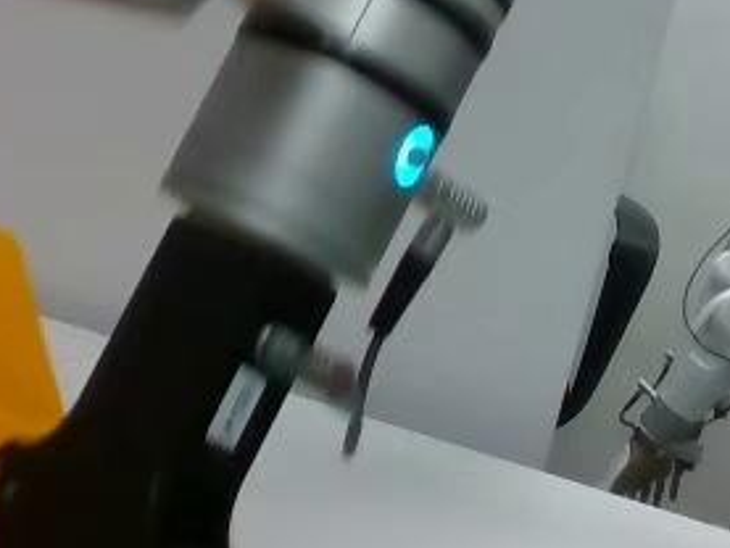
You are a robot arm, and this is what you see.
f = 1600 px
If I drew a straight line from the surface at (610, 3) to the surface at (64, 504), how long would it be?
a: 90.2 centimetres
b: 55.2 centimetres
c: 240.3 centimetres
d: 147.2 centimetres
b: 55.2 centimetres

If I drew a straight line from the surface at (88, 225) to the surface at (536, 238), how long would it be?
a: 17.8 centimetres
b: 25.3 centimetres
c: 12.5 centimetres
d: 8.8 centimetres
b: 25.3 centimetres

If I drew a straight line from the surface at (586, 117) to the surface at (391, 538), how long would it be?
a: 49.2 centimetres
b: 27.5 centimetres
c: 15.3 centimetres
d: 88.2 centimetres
b: 27.5 centimetres

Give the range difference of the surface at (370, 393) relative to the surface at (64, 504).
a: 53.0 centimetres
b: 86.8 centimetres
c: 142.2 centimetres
a: 53.0 centimetres

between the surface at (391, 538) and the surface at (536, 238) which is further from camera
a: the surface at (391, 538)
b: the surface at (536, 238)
b: the surface at (536, 238)

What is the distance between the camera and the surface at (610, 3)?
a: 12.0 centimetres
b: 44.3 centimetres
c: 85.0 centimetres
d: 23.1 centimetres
c: 85.0 centimetres

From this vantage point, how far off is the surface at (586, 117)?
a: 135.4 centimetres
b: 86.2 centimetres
b: 86.2 centimetres

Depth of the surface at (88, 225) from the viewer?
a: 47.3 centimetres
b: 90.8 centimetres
b: 90.8 centimetres

